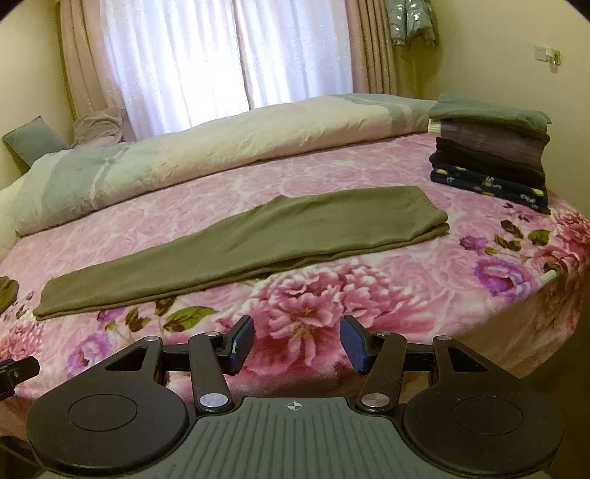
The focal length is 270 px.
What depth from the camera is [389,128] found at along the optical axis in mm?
868

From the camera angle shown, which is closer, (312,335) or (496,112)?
(312,335)

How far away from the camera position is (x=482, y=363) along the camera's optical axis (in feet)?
0.21

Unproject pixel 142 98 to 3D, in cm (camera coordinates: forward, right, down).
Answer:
(154.9, -111.8, -114.0)

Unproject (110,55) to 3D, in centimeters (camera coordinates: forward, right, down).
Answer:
(126.2, -136.0, -146.8)

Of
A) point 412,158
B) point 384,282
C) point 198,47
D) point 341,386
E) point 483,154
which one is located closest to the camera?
point 341,386

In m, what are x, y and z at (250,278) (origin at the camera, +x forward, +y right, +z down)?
(0.400, -0.067, 0.035)

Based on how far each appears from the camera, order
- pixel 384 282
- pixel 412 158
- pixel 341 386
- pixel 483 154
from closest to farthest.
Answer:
pixel 341 386 < pixel 384 282 < pixel 483 154 < pixel 412 158

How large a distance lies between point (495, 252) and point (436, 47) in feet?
6.55

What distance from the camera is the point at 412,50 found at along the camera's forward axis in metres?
1.60

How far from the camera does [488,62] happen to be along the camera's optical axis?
44.48 inches

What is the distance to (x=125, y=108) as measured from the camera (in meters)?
1.55

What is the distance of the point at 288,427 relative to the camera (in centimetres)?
5.0

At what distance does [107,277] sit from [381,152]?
31.84 inches

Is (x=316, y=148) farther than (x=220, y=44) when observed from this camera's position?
No

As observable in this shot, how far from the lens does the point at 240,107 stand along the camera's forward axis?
1766 mm

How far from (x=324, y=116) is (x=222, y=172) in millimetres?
404

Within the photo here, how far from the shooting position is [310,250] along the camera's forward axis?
40.0cm

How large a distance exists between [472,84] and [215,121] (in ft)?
5.51

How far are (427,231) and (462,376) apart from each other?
1.297 feet

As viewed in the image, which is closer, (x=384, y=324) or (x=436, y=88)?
(x=384, y=324)

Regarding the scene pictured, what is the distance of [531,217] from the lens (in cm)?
40.5

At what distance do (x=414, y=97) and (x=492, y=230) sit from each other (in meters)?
2.04
